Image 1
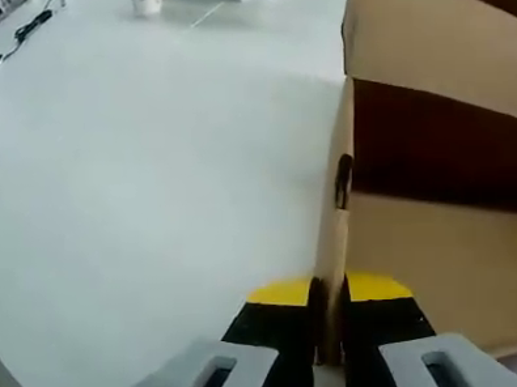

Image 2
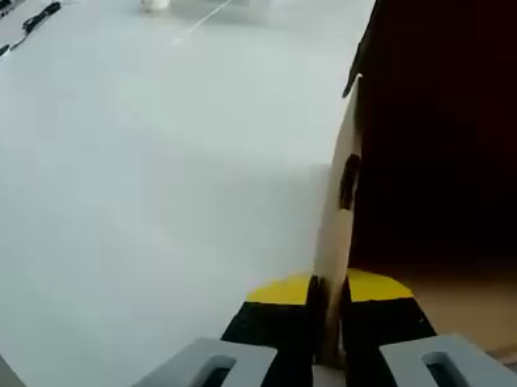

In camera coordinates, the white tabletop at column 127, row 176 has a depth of 22 centimeters.
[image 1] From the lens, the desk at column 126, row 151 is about 24 centimeters away.
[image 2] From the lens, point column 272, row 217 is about 20 centimeters away.
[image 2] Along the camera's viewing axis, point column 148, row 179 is 22 centimeters out.
